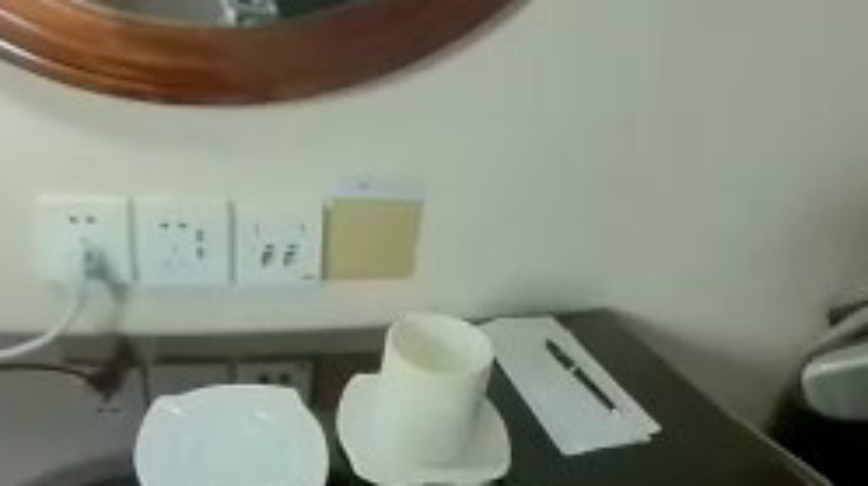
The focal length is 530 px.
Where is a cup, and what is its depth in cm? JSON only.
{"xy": [428, 400], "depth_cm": 37.3}
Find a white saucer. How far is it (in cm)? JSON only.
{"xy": [484, 463], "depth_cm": 40.2}
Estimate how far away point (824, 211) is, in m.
0.850
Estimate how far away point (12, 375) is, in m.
0.401
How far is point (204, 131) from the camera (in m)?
0.470
